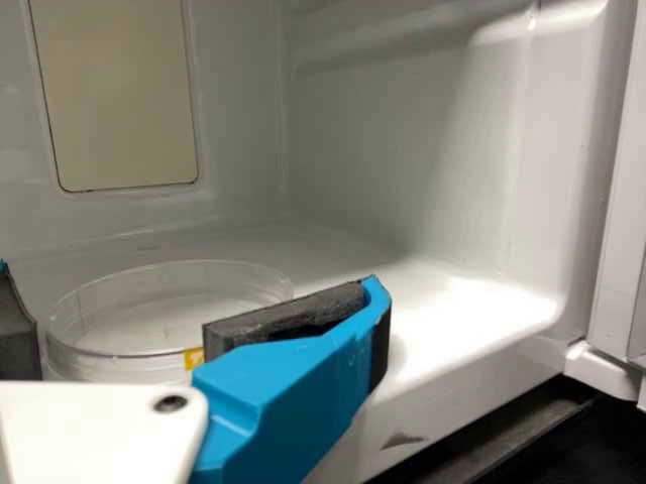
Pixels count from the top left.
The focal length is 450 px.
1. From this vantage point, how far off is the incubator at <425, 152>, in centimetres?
26.7
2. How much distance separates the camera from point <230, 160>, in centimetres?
39.3
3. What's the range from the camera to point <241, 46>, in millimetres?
375
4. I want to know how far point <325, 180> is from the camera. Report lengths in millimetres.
369
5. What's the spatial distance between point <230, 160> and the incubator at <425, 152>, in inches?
7.4
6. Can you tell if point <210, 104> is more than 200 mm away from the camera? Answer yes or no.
Yes.
